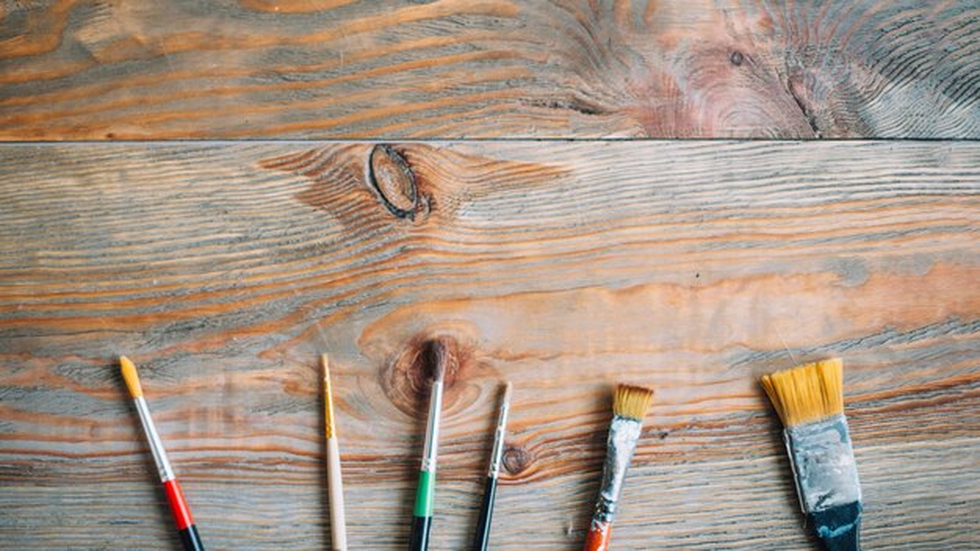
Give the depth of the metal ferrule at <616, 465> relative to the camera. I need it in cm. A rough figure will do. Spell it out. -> Fifty-nine centimetres
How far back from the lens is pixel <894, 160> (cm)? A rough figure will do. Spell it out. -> Sixty-two centimetres
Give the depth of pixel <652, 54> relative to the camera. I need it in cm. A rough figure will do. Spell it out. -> Sixty-two centimetres
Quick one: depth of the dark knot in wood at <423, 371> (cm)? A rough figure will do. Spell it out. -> Sixty centimetres
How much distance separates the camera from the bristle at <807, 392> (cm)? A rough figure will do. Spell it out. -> Sixty centimetres
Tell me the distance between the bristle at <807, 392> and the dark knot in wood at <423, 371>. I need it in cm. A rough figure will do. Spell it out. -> Seventeen centimetres
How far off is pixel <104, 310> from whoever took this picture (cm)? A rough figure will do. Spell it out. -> Sixty centimetres
